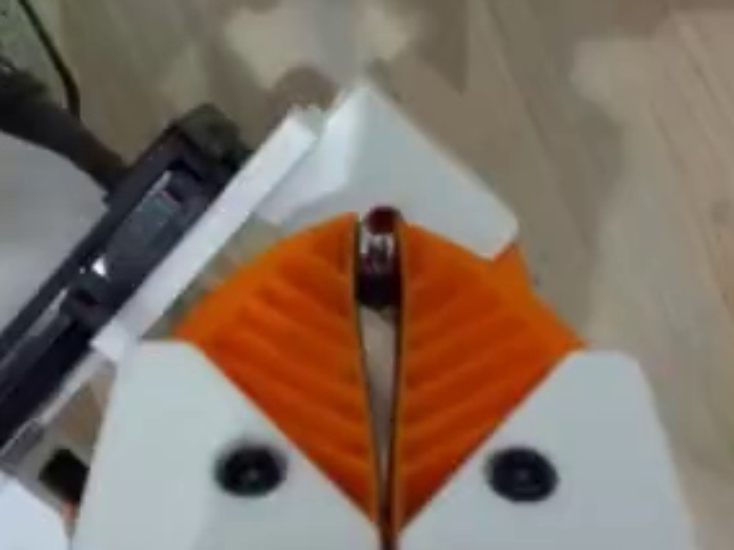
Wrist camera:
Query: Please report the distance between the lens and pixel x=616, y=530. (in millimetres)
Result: 110 millimetres
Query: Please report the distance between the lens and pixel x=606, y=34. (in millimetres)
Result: 436 millimetres
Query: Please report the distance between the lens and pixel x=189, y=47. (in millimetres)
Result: 443 millimetres
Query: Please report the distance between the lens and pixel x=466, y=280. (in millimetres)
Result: 156 millimetres
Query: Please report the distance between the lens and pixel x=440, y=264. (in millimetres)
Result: 161 millimetres
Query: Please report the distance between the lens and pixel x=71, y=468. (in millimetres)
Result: 265 millimetres
